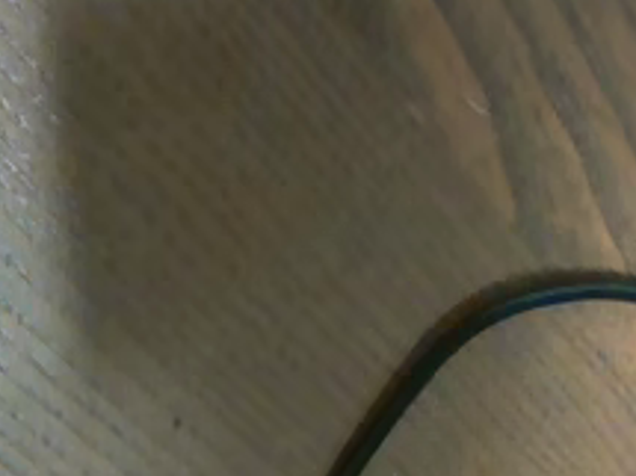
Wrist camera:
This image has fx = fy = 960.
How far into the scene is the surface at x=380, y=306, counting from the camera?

191 mm.

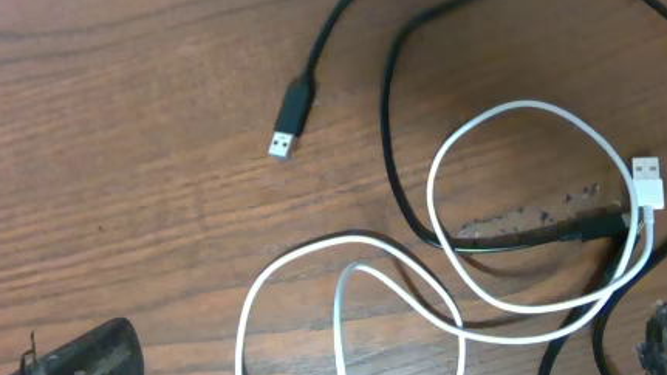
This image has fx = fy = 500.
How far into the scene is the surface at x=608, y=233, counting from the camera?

236 mm.

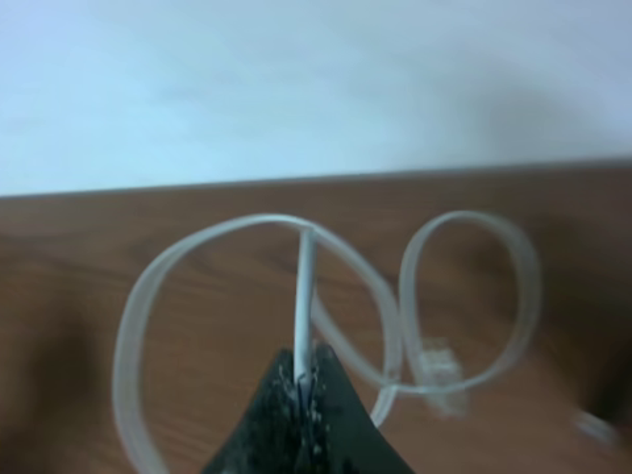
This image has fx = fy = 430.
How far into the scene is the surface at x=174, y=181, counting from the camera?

567 mm.

